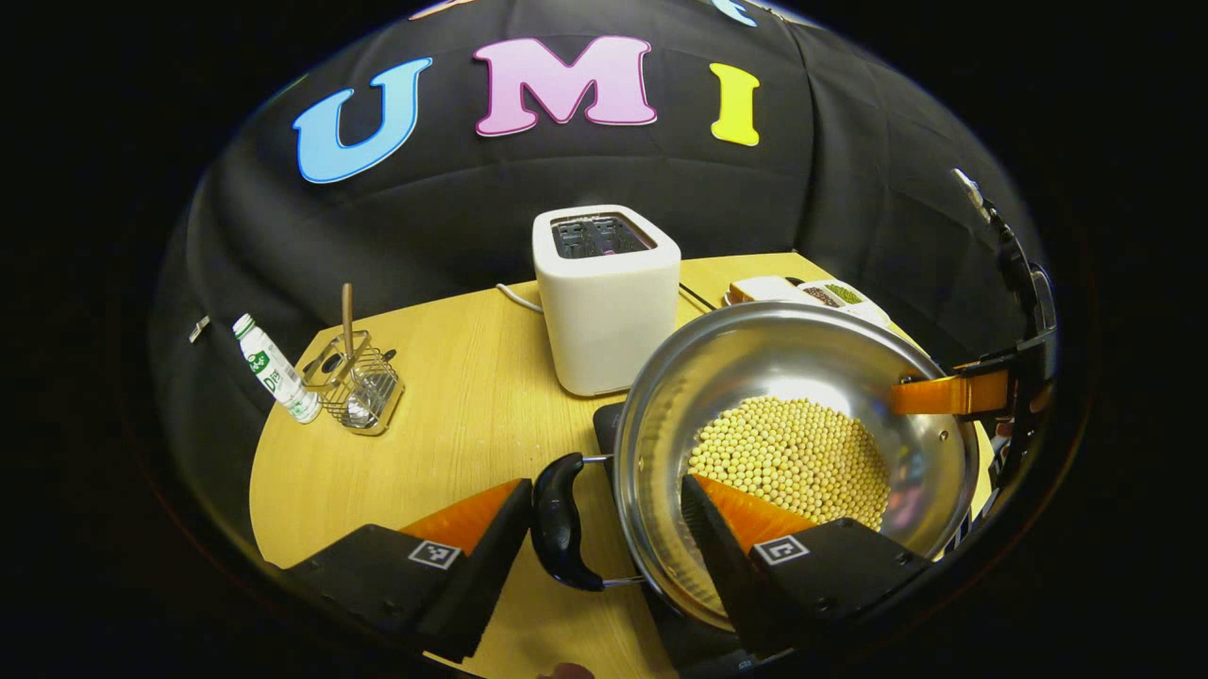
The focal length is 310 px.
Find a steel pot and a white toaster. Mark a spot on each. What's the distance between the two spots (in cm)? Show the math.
Steel pot: pixel (802, 377), depth ≈ 22.4 cm
White toaster: pixel (606, 297), depth ≈ 23.5 cm
Offset in the image plane ≈ 18.3 cm
Depth offset = 23.5 - 22.4 = 1.1 cm
Total distance = √(offset in the image plane² + depth offset²) = √(18.3² + 1.1²) = 18.3 cm
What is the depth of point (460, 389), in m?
0.34
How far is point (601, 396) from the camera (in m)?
0.33
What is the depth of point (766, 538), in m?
0.08
